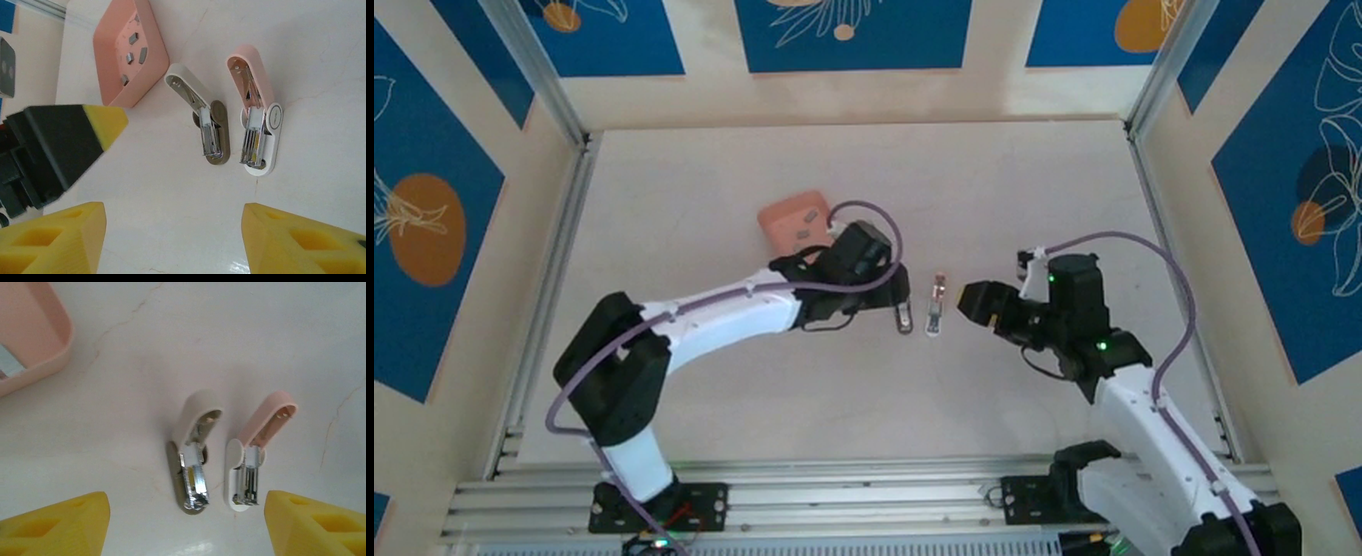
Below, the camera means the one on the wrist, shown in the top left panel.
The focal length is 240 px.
- How far to go forward till I'm level with the tray near [154, 51]?
- Approx. 259 mm.
- What left-right and up-down translation of the end effector aligns it with the tray near [154, 51], leaving depth alone?
- 25 mm to the left and 22 mm up to line up with the tray near [154, 51].
